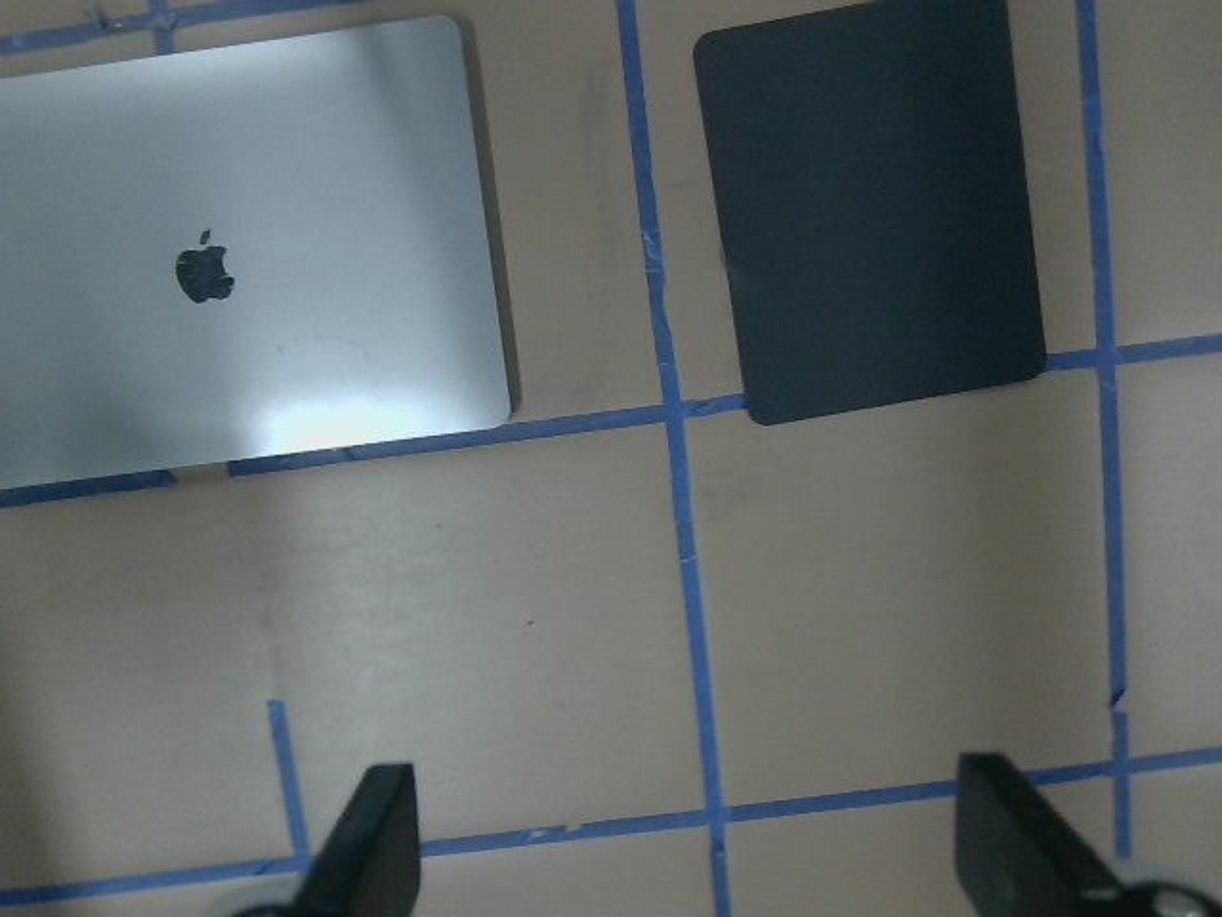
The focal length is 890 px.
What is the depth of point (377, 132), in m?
0.46
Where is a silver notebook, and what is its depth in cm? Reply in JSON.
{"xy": [247, 247], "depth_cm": 46.3}
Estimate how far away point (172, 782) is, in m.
0.51
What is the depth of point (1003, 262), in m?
0.47
